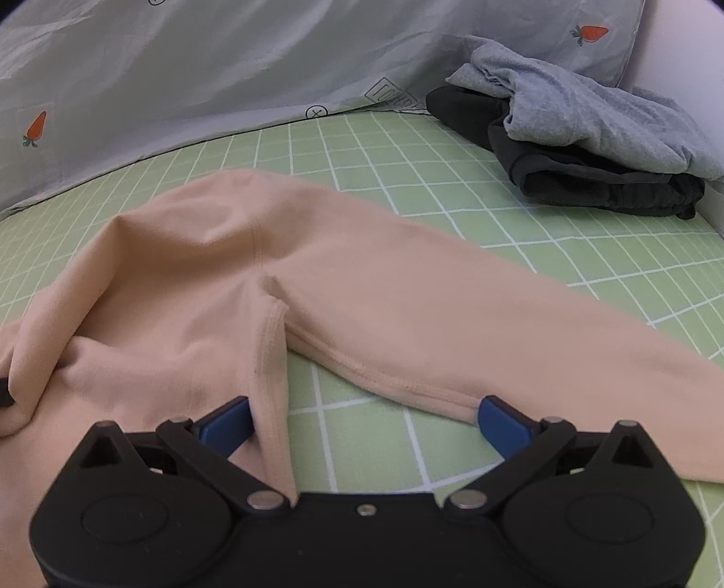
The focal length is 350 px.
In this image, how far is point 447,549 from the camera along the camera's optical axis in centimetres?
4.3

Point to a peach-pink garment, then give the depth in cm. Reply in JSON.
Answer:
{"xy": [186, 290], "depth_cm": 18.0}

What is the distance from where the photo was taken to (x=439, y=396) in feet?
0.49

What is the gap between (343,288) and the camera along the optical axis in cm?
19.2

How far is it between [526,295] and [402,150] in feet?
0.74

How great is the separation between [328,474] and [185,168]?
367 millimetres

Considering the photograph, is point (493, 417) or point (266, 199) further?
point (266, 199)

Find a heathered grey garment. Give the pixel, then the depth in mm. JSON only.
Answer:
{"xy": [595, 113], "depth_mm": 210}

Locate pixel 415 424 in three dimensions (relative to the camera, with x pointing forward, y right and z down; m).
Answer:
(0.146, 0.024, 0.058)

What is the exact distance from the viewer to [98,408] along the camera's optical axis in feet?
0.42

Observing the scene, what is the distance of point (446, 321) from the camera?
17.9 cm

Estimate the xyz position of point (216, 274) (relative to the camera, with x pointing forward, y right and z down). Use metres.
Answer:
(0.188, -0.084, -0.012)

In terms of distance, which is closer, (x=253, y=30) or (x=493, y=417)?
(x=493, y=417)

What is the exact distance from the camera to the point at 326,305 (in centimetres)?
17.9

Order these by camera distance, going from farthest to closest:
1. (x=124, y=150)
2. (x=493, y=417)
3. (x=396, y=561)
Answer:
1. (x=124, y=150)
2. (x=493, y=417)
3. (x=396, y=561)

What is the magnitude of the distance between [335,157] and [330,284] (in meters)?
0.20

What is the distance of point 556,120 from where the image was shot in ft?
0.70

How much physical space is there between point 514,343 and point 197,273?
180 millimetres

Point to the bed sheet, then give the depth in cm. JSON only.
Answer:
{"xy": [525, 225], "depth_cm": 25.4}

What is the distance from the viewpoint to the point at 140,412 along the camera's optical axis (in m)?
0.13
